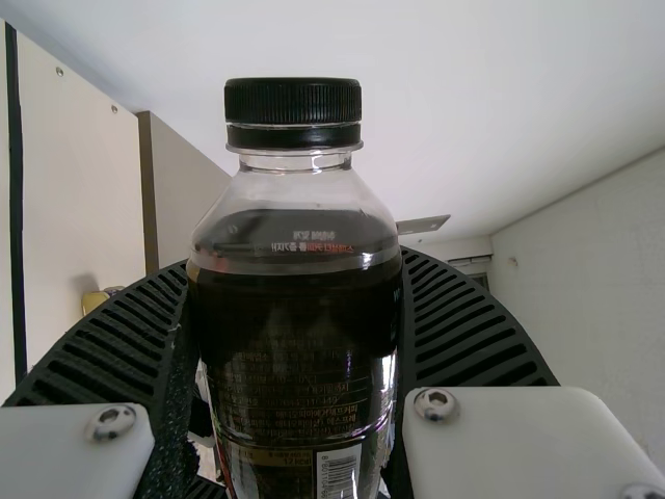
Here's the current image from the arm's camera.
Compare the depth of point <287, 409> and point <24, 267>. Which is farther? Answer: point <24, 267>
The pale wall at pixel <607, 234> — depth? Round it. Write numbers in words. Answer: six feet
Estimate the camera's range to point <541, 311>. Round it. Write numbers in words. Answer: eight feet
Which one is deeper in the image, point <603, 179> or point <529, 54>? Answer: point <603, 179>
